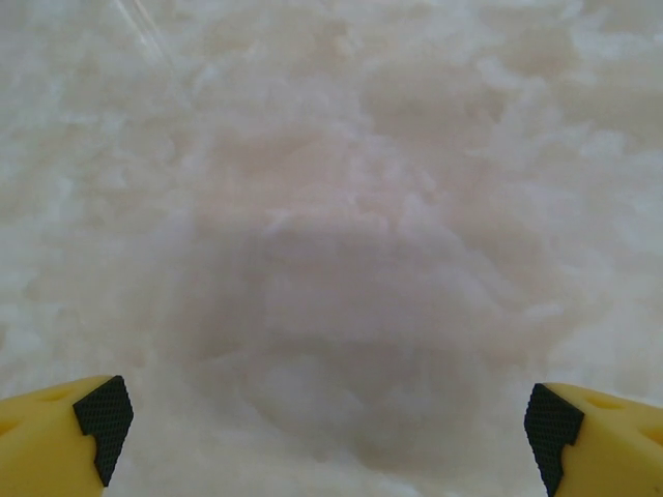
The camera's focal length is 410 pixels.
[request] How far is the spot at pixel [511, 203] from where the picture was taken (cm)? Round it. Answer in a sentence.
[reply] From the lens, the spot at pixel [511, 203] is about 18 cm away.
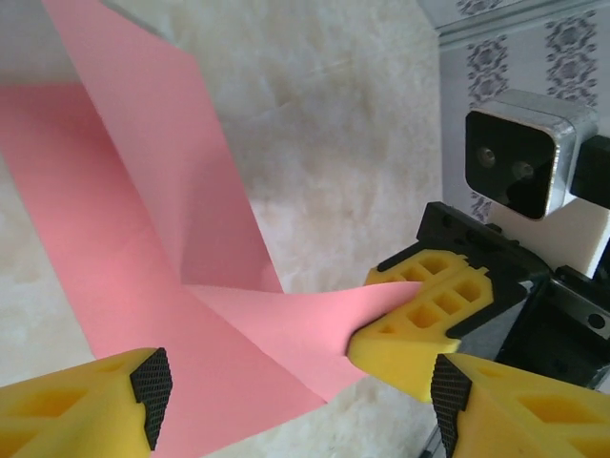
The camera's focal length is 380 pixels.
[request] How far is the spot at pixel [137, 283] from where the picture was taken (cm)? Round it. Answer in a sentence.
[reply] From the lens, the spot at pixel [137, 283] is about 19 cm away.
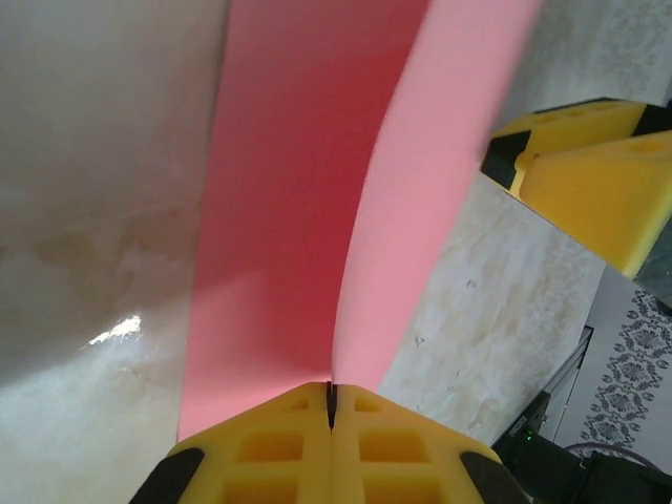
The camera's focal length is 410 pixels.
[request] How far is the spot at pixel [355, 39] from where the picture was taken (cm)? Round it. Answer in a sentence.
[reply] From the lens, the spot at pixel [355, 39] is about 12 cm away.
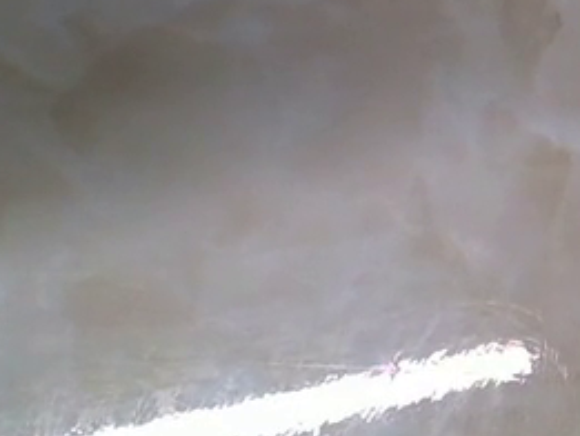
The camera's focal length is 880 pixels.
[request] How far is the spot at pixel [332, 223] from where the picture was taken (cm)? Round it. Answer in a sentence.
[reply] From the lens, the spot at pixel [332, 223] is about 15 cm away.
